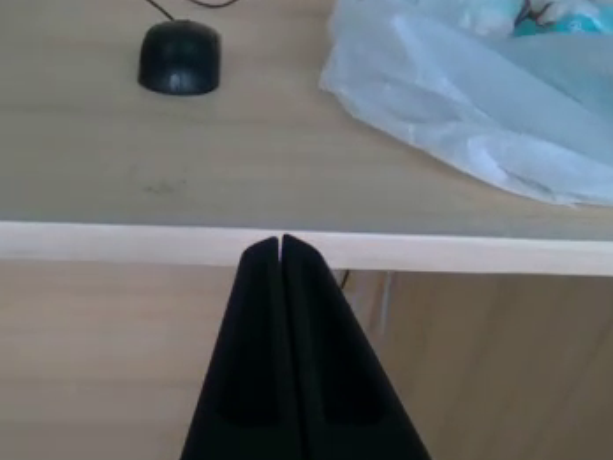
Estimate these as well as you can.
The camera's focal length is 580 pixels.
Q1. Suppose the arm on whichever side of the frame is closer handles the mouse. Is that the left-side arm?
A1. yes

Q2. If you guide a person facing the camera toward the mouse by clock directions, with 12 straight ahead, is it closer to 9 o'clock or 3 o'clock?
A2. 3 o'clock

